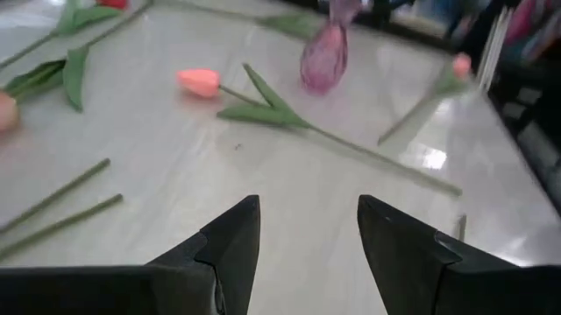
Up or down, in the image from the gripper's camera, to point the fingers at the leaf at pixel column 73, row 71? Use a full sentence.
In the camera picture, the jaws need to travel toward the leaf at pixel column 73, row 71 by going up.
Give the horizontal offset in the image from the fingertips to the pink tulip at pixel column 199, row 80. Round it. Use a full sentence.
In the left-right direction, the pink tulip at pixel column 199, row 80 is displaced from the claw by 0.10 meters left.
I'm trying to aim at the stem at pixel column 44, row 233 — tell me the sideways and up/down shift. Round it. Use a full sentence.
Before approaching the stem at pixel column 44, row 233, the arm must first move 0.17 meters left and 0.06 meters down.
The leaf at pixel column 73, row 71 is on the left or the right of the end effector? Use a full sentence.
Relative to my fingers, the leaf at pixel column 73, row 71 is on my left.
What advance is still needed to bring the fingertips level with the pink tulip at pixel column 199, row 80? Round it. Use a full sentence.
Measured along the approach axis, the fingertips are short of the pink tulip at pixel column 199, row 80 by 0.22 meters.
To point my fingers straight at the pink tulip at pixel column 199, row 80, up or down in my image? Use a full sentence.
For pointing at the pink tulip at pixel column 199, row 80, the required shift in the wrist image is up.
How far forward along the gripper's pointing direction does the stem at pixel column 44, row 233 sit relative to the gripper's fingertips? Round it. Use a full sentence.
Only counting the approach direction, the stem at pixel column 44, row 233 is forward of the fingertip plane by 0.06 meters.
